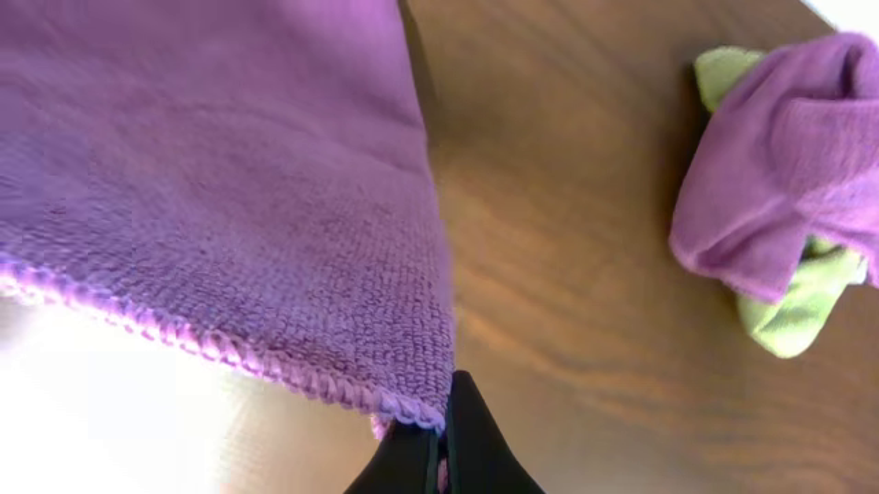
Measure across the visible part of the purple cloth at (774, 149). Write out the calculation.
True size: about 17.3 cm
Edge pixels: (774, 51), (774, 301)
Apparent size = 301 - 51 = 250 px
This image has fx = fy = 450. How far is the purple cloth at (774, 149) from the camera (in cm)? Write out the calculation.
Distance from the camera = focal length * true size / apparent size = 450 * 17.3 / 250 = 31.1 cm
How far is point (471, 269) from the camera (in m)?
0.307
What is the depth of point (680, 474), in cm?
35.0
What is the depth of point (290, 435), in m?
0.293
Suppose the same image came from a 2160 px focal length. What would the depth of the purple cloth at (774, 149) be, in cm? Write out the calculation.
Distance from the camera = focal length * true size / apparent size = 2160 * 17.3 / 250 = 149.5 cm
